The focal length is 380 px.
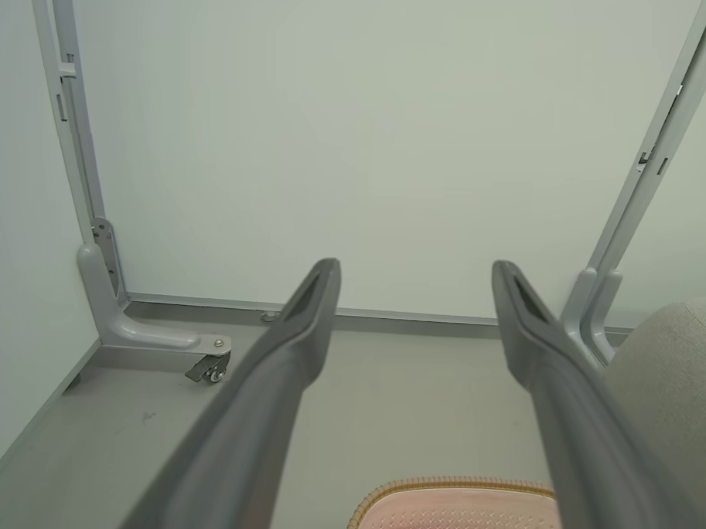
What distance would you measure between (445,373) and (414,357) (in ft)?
0.246

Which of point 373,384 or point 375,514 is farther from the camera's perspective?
point 373,384

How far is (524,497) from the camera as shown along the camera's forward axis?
17.47 inches

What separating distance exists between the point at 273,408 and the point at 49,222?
605 mm

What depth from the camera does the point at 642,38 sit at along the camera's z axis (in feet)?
1.785

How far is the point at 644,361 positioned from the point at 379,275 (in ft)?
1.586

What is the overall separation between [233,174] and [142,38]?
0.227 m

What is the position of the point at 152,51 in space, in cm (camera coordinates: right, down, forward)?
(-29.1, -31.2, 57.5)

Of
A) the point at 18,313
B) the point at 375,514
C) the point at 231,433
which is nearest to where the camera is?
the point at 231,433

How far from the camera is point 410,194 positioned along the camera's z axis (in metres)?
0.690

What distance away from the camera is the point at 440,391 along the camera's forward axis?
751mm

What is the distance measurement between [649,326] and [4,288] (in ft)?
2.886

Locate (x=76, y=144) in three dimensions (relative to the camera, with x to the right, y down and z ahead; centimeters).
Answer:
(-42.4, -18.5, 62.4)

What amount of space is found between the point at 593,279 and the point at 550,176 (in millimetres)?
272

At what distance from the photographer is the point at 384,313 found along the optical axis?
832mm

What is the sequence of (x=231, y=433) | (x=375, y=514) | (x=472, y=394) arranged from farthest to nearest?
1. (x=472, y=394)
2. (x=375, y=514)
3. (x=231, y=433)

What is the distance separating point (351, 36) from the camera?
56.0 centimetres

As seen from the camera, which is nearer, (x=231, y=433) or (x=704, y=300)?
(x=231, y=433)

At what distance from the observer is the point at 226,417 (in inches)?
2.68

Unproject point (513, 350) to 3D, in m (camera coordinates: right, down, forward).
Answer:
(0.037, 0.020, 0.084)

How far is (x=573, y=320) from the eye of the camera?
0.817m

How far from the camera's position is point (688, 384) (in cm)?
45.1
